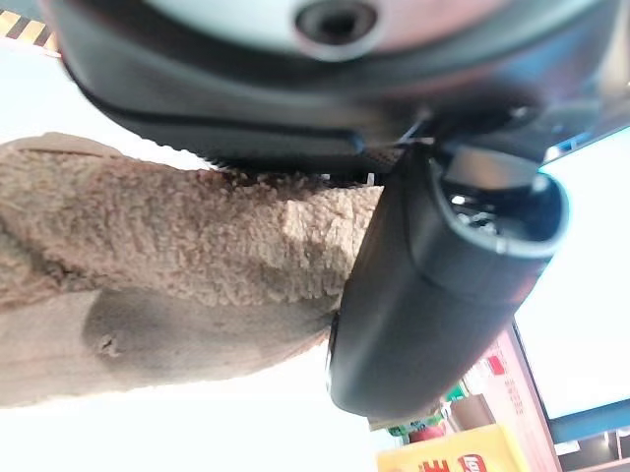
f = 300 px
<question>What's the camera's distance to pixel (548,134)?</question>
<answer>It's 2.2 inches away.</answer>
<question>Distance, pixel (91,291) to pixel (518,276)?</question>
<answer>Looks like 4.8 inches.</answer>
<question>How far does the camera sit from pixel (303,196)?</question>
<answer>It's 3.5 inches away.</answer>
